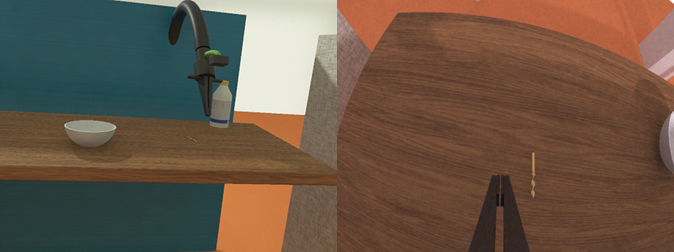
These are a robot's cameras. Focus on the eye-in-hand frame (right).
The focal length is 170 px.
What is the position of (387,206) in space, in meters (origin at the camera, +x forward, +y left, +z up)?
(0.173, 0.152, -0.108)

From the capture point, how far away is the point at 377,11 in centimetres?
107.6

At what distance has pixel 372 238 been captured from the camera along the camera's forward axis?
0.156 metres

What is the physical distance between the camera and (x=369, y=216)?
0.165m

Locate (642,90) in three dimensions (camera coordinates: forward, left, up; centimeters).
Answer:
(26.4, -26.8, 6.6)

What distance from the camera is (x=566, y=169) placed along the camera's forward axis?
8.32 inches

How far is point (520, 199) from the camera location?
19.7 cm

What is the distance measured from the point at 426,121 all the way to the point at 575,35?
4.423 feet

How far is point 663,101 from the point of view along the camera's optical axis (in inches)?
10.53

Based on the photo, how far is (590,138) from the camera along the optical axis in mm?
226

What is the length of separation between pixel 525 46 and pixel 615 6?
213.8cm

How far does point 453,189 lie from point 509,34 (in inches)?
9.64

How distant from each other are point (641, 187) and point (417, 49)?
427 millimetres

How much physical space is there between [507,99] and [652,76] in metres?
0.336

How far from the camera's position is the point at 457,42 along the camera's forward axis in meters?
0.244

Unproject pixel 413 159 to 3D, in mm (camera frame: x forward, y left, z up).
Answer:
(194, 113, -43)

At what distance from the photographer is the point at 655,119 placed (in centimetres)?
25.2

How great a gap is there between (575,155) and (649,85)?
0.247 metres
